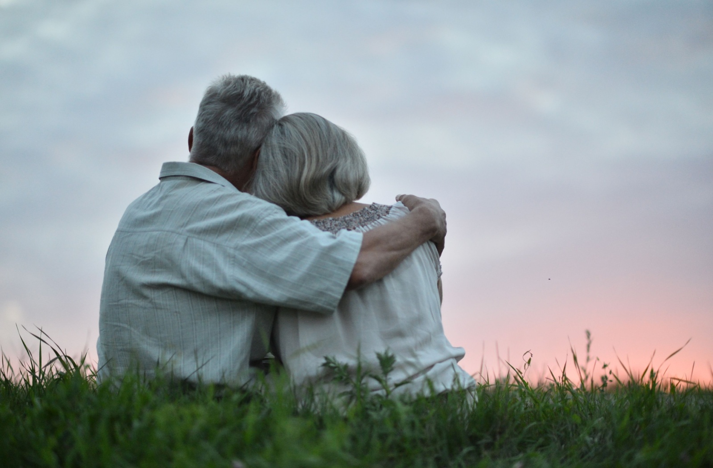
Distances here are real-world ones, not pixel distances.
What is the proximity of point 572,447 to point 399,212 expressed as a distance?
139cm

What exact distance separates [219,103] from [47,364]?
160cm

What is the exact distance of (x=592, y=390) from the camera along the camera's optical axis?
306 cm

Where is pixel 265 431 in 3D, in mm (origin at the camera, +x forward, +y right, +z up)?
(1902, -288, -625)

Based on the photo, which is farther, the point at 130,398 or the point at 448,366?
the point at 448,366

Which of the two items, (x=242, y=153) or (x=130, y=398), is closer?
(x=130, y=398)

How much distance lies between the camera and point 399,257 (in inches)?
108

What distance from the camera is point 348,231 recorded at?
2623mm

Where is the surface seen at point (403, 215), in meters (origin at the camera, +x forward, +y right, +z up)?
(3.05, 0.24, 0.09)

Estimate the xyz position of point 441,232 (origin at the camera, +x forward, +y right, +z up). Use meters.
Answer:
(3.08, 0.43, 0.01)

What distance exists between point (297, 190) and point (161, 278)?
0.79 metres

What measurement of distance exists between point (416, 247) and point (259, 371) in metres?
0.94

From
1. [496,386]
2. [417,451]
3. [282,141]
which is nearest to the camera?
[417,451]

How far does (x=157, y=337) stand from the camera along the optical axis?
2.76 m

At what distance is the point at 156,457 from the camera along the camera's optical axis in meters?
1.72

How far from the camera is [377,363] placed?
2.59 metres

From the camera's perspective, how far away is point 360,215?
305 cm

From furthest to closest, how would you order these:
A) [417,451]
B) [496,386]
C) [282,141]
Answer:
1. [282,141]
2. [496,386]
3. [417,451]

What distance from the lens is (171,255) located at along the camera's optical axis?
8.87 ft

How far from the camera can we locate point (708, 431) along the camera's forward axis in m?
2.27

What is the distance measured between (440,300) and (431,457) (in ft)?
4.18

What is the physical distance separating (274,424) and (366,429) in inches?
13.0

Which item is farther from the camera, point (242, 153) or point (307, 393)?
point (242, 153)
